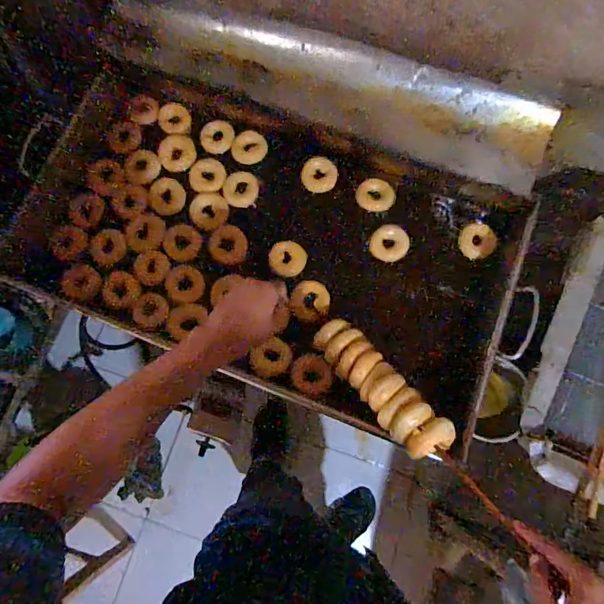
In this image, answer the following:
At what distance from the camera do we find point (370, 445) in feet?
4.893

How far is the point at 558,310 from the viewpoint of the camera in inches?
28.92

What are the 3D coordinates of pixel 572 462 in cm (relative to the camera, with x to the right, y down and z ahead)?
(41.0, 24.4, 67.4)

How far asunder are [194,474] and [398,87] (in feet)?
4.418

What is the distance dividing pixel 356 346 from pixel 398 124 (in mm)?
416

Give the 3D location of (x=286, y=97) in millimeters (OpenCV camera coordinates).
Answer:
(-30, -386, 816)

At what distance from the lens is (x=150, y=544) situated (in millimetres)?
1422

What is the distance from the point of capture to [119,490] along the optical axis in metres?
1.395

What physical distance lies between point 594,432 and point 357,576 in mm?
528

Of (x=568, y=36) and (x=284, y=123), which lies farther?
(x=284, y=123)

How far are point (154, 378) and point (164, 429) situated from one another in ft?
2.315

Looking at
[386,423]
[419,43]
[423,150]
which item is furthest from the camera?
[423,150]

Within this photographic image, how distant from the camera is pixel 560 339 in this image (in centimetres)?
71.7

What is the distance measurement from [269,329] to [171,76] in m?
0.509

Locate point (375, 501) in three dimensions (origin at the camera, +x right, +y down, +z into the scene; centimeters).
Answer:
(24.4, 66.5, 147.2)

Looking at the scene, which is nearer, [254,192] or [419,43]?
[419,43]

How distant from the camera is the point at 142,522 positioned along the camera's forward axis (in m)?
1.418

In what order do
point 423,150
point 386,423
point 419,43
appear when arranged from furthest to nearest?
1. point 423,150
2. point 419,43
3. point 386,423

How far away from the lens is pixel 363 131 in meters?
0.816

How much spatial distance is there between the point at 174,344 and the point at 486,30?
30.82 inches

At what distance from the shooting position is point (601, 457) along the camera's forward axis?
66.2cm

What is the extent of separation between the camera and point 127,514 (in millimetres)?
1394

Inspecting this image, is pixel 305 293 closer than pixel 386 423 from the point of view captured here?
No
